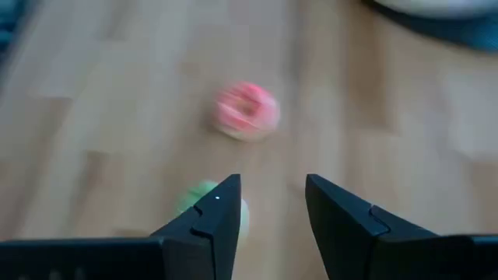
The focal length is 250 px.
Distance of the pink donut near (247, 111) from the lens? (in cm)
21.0 centimeters

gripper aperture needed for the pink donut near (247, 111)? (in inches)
2.2 inches

